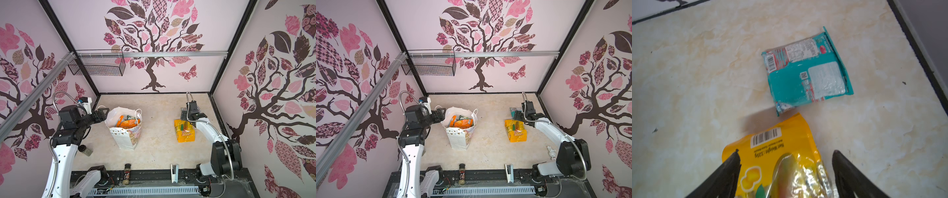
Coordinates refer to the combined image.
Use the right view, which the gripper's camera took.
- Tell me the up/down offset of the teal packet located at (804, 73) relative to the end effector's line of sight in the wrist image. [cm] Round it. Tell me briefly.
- Around 3 centimetres up, I think.
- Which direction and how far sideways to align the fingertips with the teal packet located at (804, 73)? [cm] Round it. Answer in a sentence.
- It comes to 4 centimetres right.
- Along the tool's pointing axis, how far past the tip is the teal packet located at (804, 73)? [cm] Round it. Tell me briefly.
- Roughly 14 centimetres ahead of the tips.
